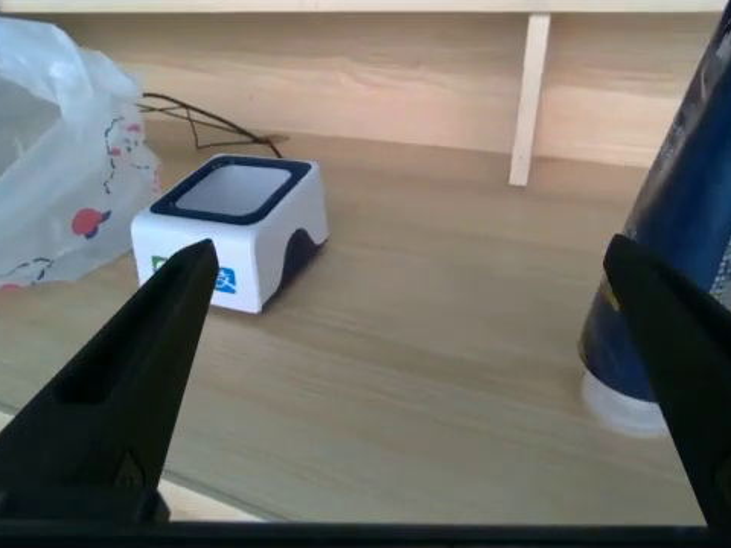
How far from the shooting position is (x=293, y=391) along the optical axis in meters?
0.264

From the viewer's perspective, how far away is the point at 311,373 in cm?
27.4

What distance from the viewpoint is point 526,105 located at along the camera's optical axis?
0.463 metres

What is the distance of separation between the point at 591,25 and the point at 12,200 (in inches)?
19.16

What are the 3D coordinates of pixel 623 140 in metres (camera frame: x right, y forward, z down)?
(0.258, 0.490, -0.133)

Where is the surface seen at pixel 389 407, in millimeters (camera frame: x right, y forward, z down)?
(12, 251, 67)

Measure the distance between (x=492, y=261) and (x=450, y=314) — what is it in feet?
0.246

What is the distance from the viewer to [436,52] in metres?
0.546

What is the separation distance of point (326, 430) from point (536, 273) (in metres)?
0.193

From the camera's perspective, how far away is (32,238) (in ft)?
1.111

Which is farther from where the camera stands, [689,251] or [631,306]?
[689,251]

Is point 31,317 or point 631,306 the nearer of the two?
point 631,306

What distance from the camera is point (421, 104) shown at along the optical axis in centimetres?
58.5

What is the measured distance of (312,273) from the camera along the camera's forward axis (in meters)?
0.363

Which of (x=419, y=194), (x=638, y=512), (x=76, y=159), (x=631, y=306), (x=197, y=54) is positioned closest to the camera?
(x=631, y=306)

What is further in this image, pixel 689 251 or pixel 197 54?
pixel 197 54

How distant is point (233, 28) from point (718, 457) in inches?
27.12

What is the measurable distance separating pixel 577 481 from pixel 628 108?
39.8cm

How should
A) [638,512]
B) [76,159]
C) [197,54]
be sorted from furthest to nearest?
1. [197,54]
2. [76,159]
3. [638,512]

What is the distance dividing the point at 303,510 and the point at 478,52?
48.4 cm

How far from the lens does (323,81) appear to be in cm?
62.4

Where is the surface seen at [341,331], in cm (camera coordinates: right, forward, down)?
(-1.4, 30.6, 3.5)

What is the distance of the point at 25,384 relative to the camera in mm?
279
